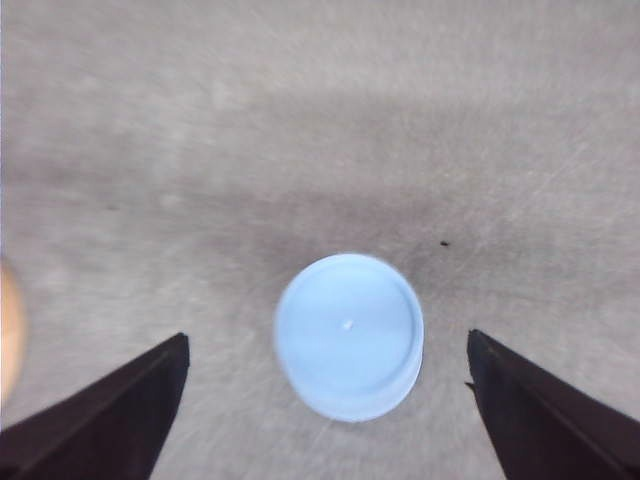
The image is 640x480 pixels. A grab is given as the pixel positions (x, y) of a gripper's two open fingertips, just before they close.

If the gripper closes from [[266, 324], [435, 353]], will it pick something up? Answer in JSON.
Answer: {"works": true}

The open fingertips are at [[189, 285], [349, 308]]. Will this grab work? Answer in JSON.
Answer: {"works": false, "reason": "finger_hits_object"}

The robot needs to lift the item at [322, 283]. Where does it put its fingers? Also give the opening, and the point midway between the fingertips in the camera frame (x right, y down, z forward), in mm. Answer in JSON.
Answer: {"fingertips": [[259, 353], [439, 324]], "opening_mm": 79, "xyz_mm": [9, 44, 197]}

